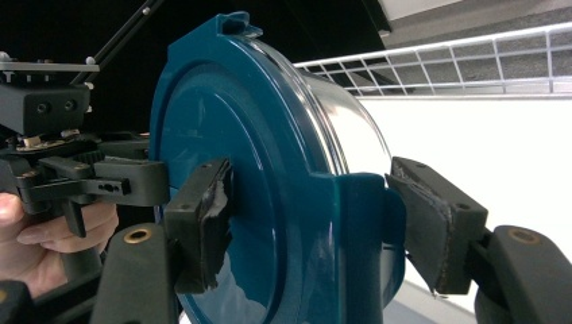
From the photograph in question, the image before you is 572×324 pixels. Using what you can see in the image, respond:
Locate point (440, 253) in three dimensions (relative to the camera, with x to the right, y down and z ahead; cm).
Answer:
(3.6, 2.1, 6.8)

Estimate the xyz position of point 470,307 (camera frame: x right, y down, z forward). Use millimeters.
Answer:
(194, 153, 306)

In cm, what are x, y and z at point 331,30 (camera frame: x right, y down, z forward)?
(21.0, -60.4, 134.6)

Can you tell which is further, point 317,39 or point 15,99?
point 317,39

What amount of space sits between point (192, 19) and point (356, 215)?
1.25 metres

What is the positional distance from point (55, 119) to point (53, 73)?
0.03 meters

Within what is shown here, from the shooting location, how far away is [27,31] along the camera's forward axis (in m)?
0.81

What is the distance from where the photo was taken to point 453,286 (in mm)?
69

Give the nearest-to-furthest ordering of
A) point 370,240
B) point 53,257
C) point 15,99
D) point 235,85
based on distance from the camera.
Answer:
1. point 370,240
2. point 235,85
3. point 15,99
4. point 53,257

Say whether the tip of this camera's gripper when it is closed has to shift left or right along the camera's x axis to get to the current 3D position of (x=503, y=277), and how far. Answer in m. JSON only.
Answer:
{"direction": "right", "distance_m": 0.033}

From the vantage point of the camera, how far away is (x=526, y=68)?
113.2 cm

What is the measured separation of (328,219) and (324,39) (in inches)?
58.16

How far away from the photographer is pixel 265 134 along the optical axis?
0.08 meters

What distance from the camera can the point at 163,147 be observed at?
0.17 m

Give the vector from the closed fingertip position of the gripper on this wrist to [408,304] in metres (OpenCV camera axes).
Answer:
(0.136, 0.162, 0.232)

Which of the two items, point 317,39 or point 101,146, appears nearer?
point 101,146

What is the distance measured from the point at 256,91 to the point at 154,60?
3.743 feet

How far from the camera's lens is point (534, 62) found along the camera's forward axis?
1.12m

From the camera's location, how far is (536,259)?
0.185 ft

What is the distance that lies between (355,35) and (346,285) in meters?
1.41

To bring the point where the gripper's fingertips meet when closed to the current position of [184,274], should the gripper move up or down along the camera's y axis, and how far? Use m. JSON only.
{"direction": "down", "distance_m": 0.018}

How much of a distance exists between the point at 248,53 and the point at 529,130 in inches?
8.12

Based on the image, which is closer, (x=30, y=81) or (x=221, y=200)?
(x=221, y=200)

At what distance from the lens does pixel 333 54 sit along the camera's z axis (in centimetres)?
145.2

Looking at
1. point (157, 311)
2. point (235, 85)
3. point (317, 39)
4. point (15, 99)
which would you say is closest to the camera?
point (157, 311)

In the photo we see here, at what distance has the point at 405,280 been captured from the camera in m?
0.36

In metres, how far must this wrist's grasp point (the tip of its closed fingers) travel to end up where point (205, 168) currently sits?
0.04
